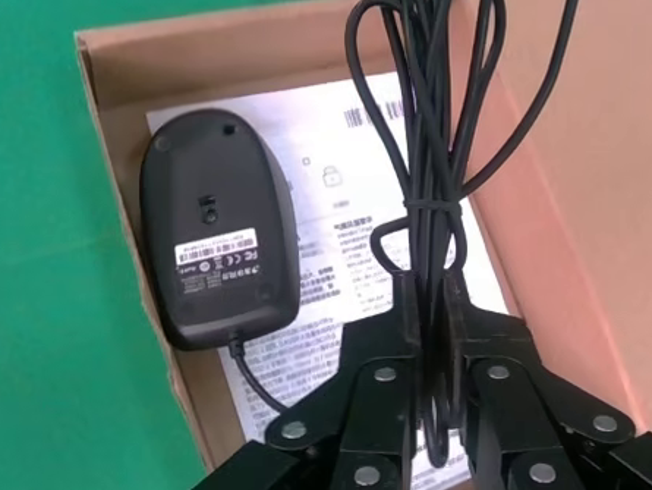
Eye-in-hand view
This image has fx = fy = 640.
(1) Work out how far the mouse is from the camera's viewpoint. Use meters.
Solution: 0.269 m
